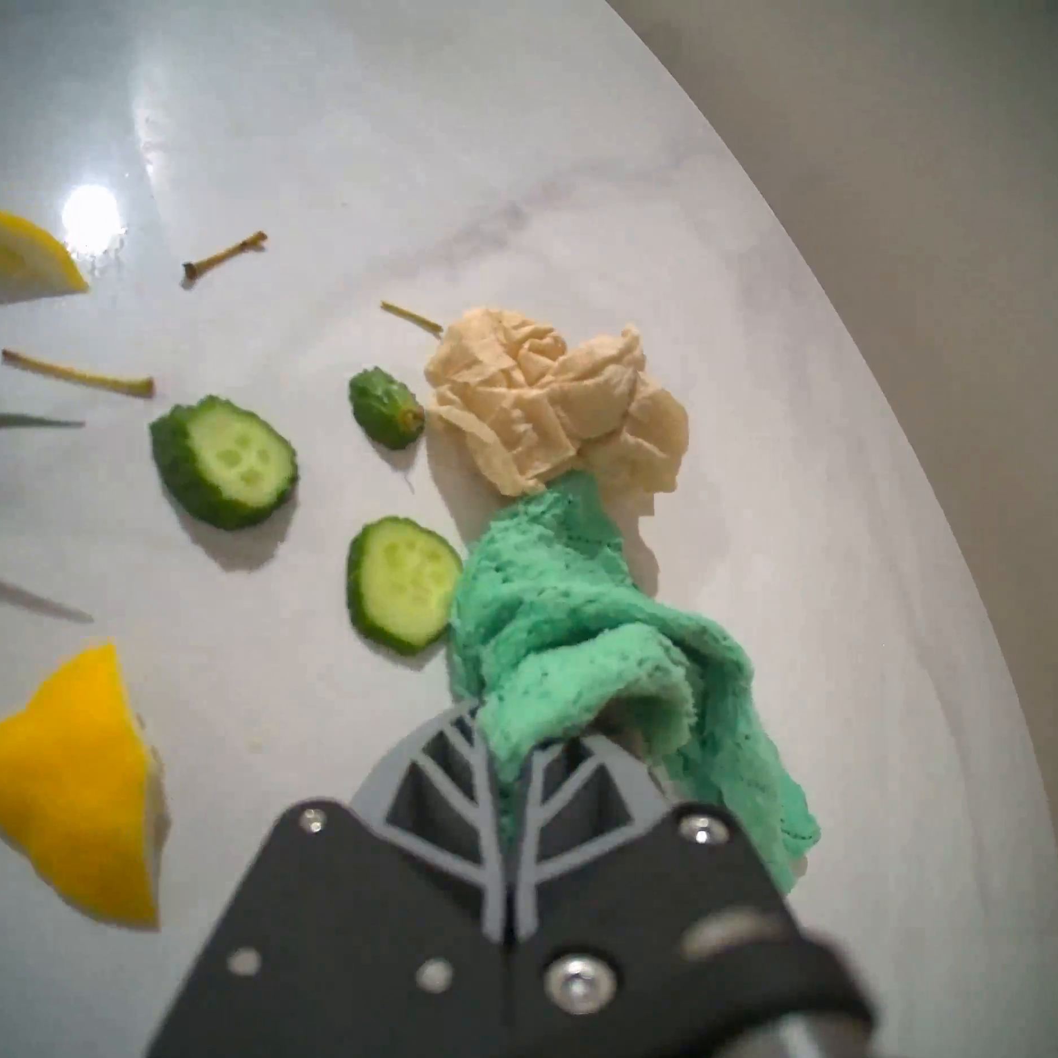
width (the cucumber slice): 2.5cm
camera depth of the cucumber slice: 12.1cm
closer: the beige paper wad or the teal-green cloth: The teal-green cloth
